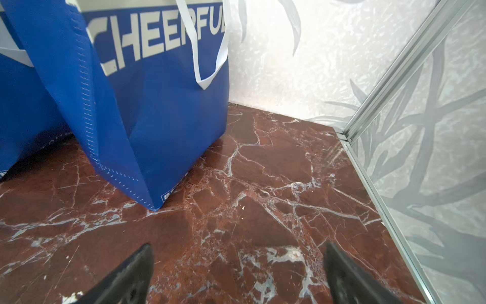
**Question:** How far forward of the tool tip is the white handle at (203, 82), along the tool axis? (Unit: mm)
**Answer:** 156 millimeters.

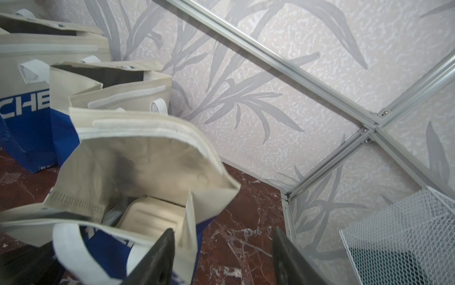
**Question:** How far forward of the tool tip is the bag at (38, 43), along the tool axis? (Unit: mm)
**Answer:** 243 millimeters.

